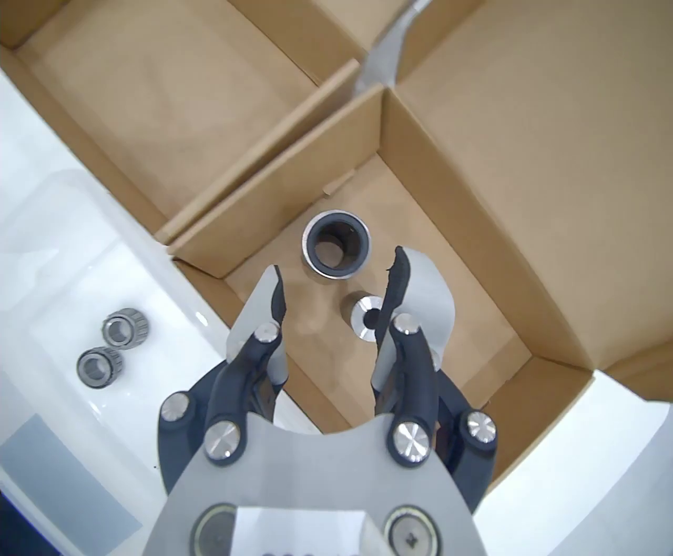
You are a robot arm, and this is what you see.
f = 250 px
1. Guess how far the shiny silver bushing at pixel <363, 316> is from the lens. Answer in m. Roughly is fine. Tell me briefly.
The shiny silver bushing at pixel <363, 316> appears at a camera distance of 0.20 meters.
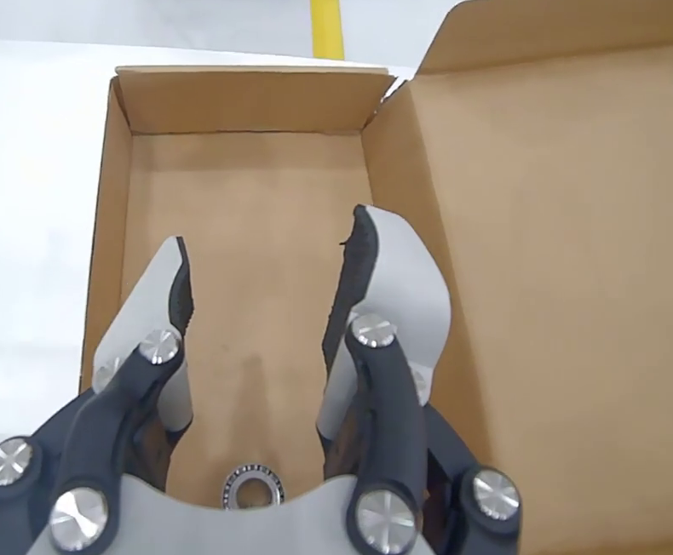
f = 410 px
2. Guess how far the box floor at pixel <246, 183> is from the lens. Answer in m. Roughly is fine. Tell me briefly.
The box floor at pixel <246, 183> appears at a camera distance of 0.31 meters.
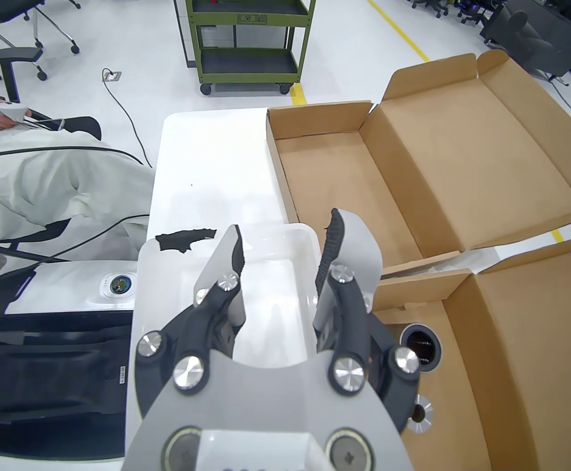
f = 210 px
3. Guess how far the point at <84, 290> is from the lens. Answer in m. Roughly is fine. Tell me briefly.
The point at <84, 290> appears at a camera distance of 0.49 meters.
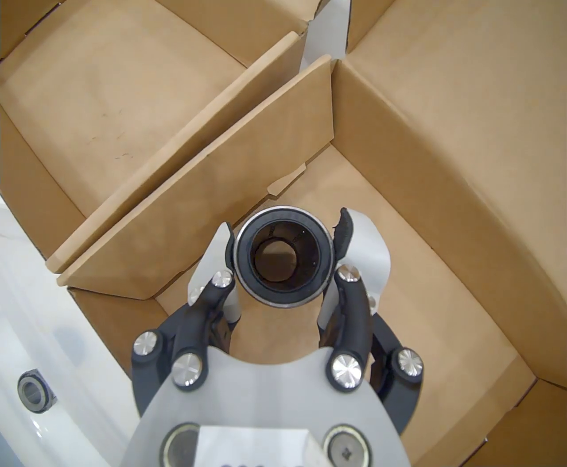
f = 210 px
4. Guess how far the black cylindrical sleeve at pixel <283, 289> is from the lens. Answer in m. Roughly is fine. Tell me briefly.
The black cylindrical sleeve at pixel <283, 289> appears at a camera distance of 0.10 meters.
